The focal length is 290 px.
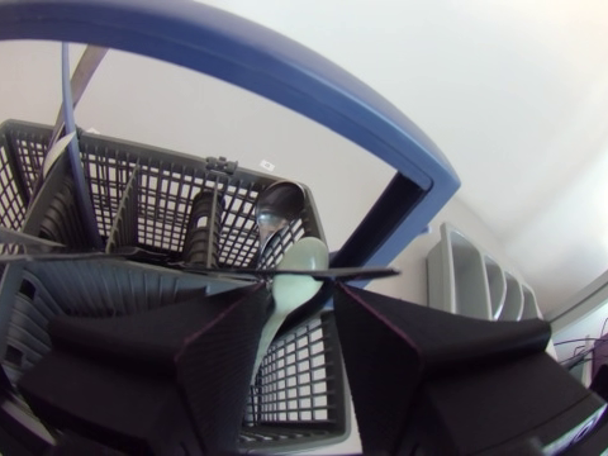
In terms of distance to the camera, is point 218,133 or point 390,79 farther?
point 390,79

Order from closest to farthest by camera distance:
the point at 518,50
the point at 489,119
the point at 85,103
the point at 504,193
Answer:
the point at 85,103 < the point at 518,50 < the point at 489,119 < the point at 504,193

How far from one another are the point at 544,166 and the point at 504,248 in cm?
27.7

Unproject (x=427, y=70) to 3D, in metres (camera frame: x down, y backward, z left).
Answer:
(-0.303, -0.461, -0.241)

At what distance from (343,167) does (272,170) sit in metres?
0.14

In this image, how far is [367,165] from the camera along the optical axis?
0.50m

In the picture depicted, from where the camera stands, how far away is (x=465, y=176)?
1.921 ft

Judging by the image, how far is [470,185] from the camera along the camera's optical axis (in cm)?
59.5

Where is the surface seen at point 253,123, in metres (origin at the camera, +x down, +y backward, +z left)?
(-0.160, -0.417, 0.077)

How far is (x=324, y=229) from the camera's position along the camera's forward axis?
34.8cm

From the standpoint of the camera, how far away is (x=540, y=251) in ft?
2.13

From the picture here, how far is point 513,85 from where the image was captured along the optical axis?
1.363 feet

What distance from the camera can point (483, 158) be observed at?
21.41 inches

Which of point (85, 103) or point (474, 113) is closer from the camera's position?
point (85, 103)

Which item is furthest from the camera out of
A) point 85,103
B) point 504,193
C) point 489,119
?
point 504,193

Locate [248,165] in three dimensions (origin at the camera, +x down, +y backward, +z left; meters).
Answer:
(-0.079, -0.356, 0.070)

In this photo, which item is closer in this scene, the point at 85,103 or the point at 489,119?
the point at 85,103

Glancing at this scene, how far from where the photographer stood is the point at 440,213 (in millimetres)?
526

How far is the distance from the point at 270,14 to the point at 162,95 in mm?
286

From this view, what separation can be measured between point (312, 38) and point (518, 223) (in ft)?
2.24

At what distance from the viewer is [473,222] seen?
23.24 inches

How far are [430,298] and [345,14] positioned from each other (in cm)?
51.0

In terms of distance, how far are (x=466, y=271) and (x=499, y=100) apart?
1.197 ft
